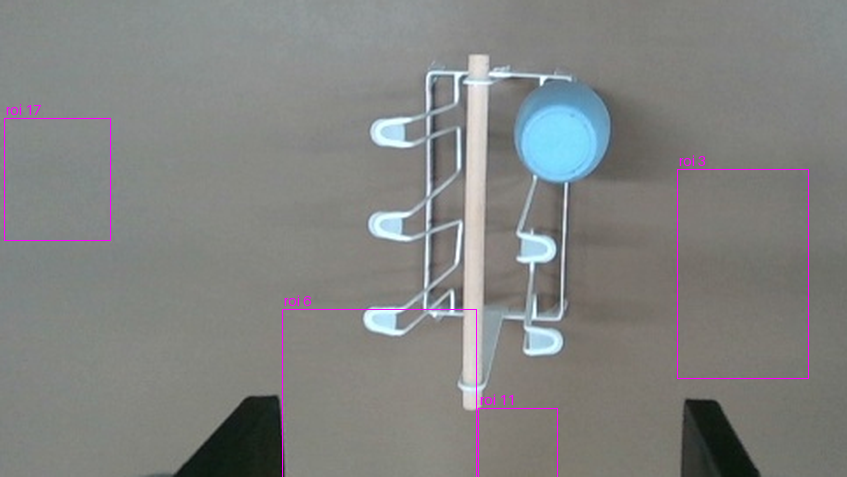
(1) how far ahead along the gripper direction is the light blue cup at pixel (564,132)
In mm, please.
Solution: 305 mm
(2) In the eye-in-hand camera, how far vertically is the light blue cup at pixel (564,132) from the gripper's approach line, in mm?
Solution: Up by 70 mm
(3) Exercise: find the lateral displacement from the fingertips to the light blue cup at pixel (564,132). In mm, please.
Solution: Right by 36 mm
